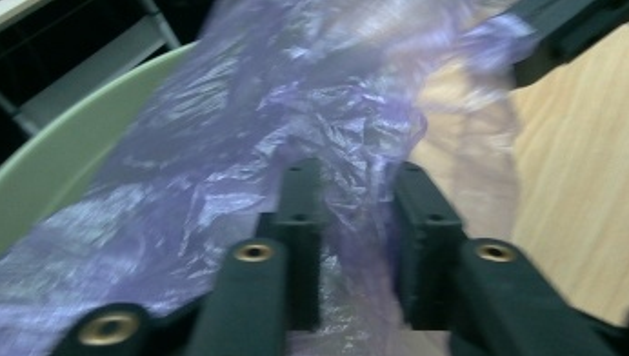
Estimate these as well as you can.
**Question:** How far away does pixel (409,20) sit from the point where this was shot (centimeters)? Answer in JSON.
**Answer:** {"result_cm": 15.4}

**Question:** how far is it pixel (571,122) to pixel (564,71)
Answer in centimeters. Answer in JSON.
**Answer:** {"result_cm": 8.0}

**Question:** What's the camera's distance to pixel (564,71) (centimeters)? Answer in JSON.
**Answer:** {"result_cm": 41.0}

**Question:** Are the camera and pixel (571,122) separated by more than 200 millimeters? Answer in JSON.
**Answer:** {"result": true}

